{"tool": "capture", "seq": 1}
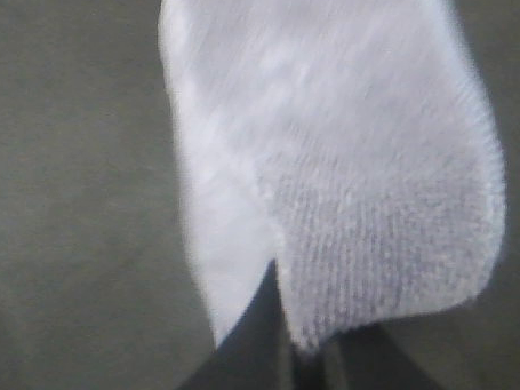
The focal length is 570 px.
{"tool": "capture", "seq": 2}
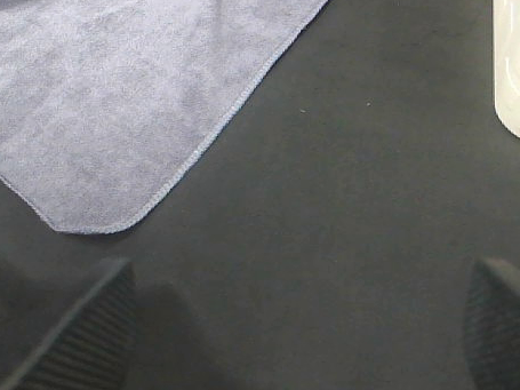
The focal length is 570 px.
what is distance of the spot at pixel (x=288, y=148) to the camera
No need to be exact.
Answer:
15 in
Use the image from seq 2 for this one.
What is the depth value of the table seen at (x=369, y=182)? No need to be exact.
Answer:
15 in
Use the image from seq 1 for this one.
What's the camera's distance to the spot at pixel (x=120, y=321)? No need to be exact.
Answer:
15 in
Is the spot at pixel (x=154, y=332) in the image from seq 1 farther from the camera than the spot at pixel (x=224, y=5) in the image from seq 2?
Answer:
no
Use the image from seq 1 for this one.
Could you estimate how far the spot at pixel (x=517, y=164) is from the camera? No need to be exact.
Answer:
16 in
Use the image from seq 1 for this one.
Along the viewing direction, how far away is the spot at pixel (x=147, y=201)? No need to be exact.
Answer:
16 in
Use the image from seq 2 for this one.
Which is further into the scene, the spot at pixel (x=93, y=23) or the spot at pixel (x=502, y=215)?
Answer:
the spot at pixel (x=93, y=23)
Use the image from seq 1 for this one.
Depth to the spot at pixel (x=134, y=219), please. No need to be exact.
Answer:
16 in
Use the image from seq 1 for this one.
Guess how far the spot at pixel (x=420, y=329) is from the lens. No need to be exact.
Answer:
15 in
